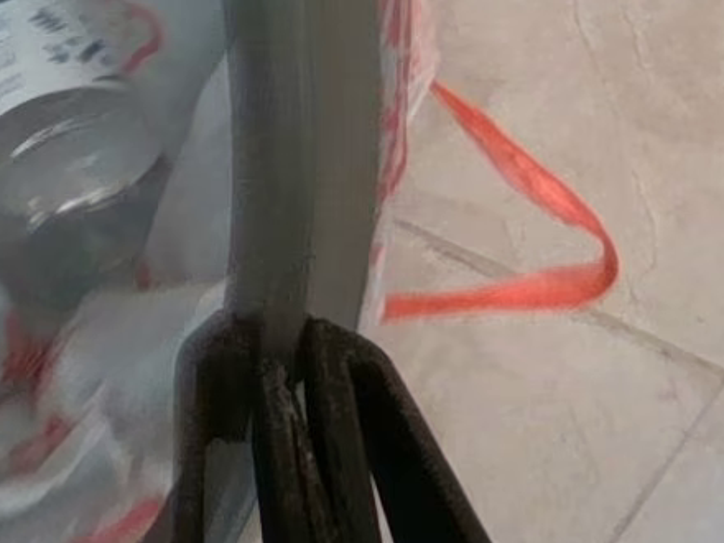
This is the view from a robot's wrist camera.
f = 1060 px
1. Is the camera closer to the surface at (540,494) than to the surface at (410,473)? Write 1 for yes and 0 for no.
0
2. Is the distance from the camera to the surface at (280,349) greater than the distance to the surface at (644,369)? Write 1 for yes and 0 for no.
0
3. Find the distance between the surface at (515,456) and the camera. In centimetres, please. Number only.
54
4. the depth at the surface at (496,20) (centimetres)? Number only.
48
